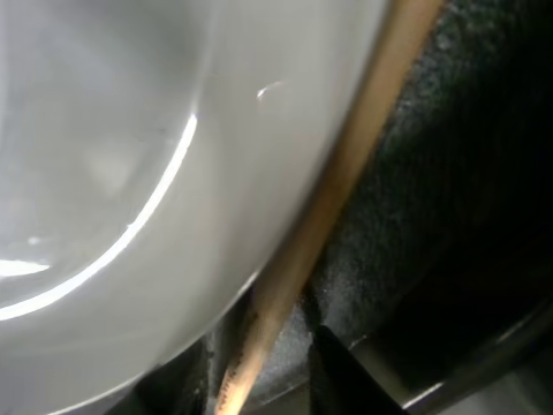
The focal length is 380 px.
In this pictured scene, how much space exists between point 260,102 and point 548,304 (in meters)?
0.080

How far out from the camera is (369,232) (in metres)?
0.081

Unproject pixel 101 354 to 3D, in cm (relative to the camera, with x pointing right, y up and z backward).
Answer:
(-4.4, -3.7, -9.1)

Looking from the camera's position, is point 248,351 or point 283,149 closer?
point 283,149

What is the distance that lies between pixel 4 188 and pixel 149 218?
2.6 centimetres

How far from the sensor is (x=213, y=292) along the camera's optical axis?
84mm

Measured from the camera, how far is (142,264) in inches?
3.11

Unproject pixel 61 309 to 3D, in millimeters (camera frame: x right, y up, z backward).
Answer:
(-50, -24, -83)

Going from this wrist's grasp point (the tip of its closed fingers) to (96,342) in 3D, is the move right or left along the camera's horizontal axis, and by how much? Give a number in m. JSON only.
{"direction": "left", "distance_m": 0.038}

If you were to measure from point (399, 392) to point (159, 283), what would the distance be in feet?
0.226

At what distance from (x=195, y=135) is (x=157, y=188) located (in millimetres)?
13

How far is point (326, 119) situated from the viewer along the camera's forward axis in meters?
0.065

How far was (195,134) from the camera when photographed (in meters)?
0.065

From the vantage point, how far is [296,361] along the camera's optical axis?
0.352ft

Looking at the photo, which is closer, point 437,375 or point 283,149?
point 283,149

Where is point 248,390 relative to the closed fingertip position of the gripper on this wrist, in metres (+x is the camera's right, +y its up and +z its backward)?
(-0.001, -0.016, -0.008)

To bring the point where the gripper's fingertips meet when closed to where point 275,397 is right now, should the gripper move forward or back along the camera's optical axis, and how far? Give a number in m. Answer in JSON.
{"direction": "forward", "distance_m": 0.022}

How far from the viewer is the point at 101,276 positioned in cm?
8.0

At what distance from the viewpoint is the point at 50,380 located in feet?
0.298

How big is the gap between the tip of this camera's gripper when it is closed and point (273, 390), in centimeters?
3.0

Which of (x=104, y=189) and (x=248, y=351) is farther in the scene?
(x=248, y=351)

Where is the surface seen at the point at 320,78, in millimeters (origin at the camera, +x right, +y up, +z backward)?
(7, 21, -61)

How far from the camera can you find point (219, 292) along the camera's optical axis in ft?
0.276

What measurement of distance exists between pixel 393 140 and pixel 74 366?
92 mm

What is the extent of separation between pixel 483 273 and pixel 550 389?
3.4 centimetres
